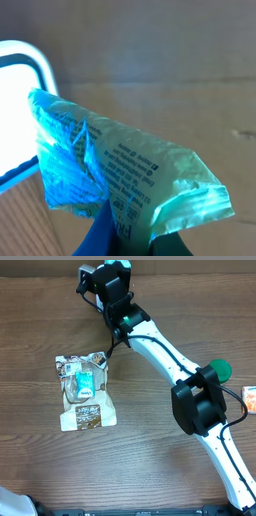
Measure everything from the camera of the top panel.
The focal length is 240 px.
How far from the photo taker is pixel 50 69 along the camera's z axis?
210mm

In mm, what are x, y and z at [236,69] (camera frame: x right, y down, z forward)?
(77, -41, 161)

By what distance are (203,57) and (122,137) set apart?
0.109 metres

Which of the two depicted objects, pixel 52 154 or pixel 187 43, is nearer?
pixel 52 154

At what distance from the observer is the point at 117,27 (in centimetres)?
17.6

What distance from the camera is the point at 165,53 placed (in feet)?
0.567

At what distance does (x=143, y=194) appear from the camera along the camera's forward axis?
74 mm

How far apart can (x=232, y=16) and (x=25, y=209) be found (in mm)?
269

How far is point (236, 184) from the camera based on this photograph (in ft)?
0.668

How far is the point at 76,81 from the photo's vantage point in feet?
0.683

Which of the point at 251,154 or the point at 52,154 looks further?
the point at 251,154

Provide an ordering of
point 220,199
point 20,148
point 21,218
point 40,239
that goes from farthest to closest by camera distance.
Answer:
1. point 40,239
2. point 21,218
3. point 20,148
4. point 220,199

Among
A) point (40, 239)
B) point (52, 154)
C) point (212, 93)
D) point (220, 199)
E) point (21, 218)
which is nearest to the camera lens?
point (220, 199)

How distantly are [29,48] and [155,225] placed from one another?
12.9 cm

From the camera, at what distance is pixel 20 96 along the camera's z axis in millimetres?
149

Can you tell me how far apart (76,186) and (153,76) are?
10.9 centimetres

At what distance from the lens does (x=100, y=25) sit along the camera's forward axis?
18.0cm

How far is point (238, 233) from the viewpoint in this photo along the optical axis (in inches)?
8.99

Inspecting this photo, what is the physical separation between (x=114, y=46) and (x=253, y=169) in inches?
6.00

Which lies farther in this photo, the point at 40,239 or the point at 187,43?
the point at 40,239

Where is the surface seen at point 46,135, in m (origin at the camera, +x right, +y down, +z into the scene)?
(-0.040, 0.004, 0.117)

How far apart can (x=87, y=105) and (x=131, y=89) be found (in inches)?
1.83

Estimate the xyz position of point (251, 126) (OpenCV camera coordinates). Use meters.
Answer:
(0.096, -0.001, 0.176)
